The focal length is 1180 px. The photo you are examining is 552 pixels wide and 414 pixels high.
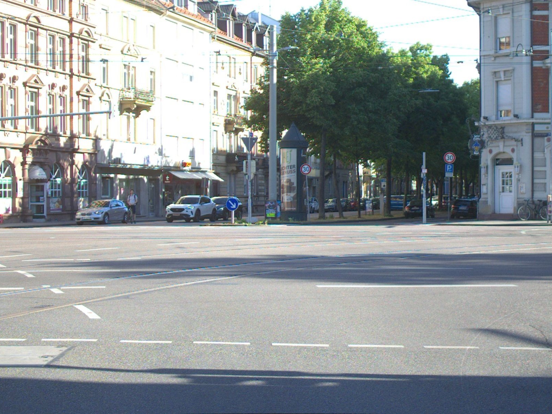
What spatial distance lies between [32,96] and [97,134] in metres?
8.24

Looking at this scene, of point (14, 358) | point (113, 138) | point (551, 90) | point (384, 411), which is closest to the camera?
point (384, 411)

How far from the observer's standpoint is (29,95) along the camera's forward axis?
67.2 metres

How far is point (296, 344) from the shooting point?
36.2ft

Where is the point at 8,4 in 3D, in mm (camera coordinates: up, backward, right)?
(11075, -64902, -14704)

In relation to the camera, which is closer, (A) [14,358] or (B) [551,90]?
(A) [14,358]

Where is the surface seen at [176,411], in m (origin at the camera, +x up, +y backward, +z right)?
(-1.34, -7.81, -0.66)

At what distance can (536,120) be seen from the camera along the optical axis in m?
57.4

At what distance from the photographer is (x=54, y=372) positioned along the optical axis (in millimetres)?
8995

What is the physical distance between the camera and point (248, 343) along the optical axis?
10986mm

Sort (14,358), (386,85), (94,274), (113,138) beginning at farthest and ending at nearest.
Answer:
1. (113,138)
2. (386,85)
3. (94,274)
4. (14,358)

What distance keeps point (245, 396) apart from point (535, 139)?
5114cm

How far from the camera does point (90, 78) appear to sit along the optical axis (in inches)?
2926

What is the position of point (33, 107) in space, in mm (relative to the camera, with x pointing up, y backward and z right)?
(5658, -67445, -13863)

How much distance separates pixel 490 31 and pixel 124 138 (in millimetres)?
28733

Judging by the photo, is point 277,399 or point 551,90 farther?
point 551,90

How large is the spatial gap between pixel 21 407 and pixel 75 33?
2628 inches

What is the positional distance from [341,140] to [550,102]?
19.2 m

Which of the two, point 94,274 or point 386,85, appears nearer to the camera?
point 94,274

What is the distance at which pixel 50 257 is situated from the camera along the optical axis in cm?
2357

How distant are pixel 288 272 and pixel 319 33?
49768 mm

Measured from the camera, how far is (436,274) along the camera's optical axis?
1925cm

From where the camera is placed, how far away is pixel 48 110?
228 ft
